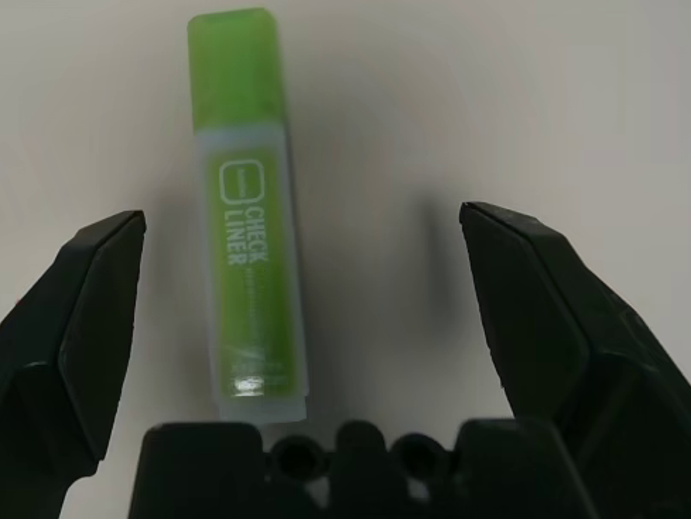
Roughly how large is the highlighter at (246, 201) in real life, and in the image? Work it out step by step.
Actual size ≈ 11.2 cm
Edge pixels: (231, 11), (265, 423)
Apparent size = √((265 - 231)² + (423 - 11)²) = 413 px
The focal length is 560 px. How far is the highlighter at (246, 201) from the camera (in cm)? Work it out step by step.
Distance from the camera = focal length · actual size / apparent size = 560 · 11.2 / 413 = 15.2 cm
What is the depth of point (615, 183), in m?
0.144
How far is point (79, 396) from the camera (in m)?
0.083
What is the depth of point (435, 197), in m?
0.150
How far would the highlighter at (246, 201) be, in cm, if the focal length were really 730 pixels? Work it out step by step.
Distance from the camera = focal length · actual size / apparent size = 730 · 11.2 / 413 = 19.8 cm
